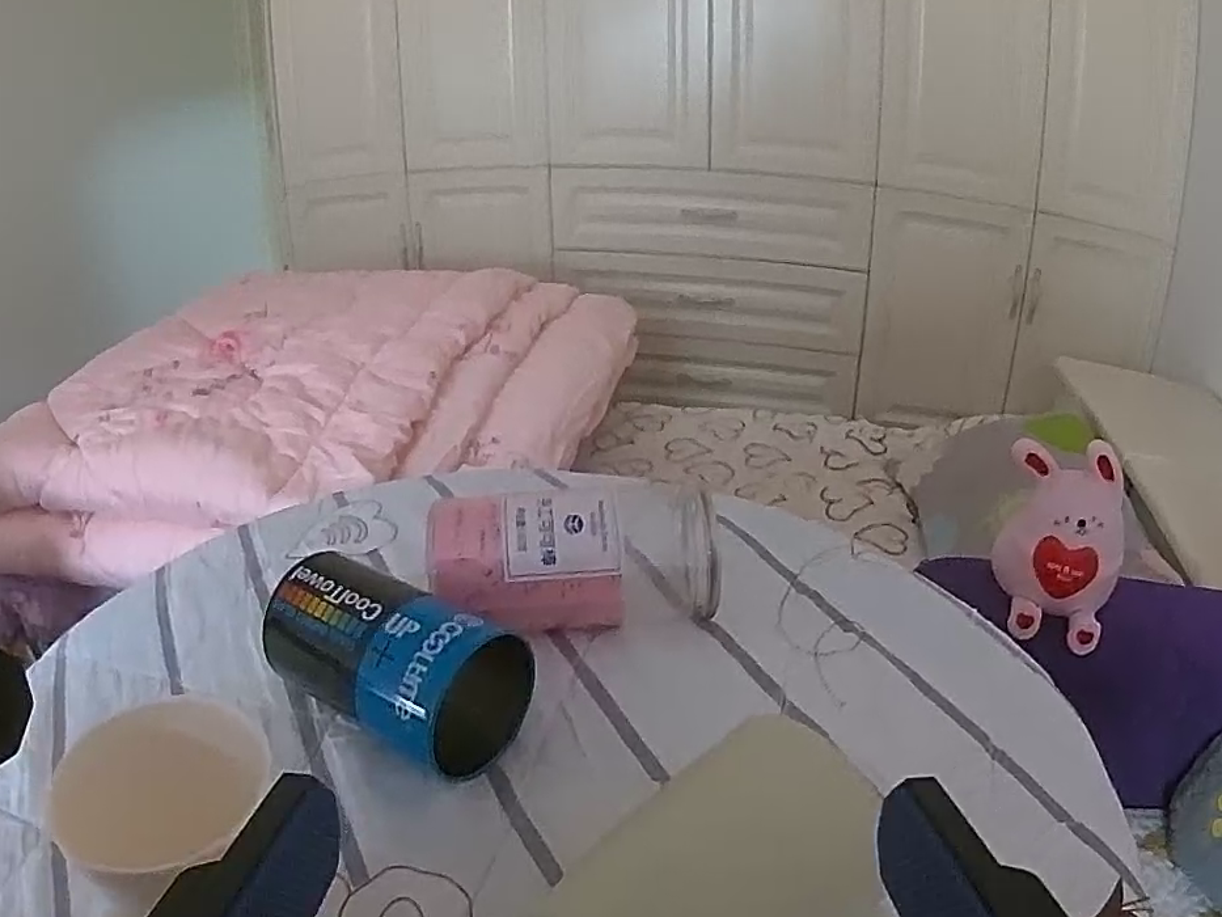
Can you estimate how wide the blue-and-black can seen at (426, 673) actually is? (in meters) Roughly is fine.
Just about 0.06 m.
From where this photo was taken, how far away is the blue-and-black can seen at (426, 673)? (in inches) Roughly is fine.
Estimated at 11 in.
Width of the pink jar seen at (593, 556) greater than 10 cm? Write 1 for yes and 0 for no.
0
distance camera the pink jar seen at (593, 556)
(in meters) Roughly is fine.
0.36 m or so.
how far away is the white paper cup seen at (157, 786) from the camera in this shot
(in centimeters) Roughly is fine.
Somewhere near 20 cm.
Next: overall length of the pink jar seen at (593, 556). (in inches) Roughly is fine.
Best guess, 5 in.
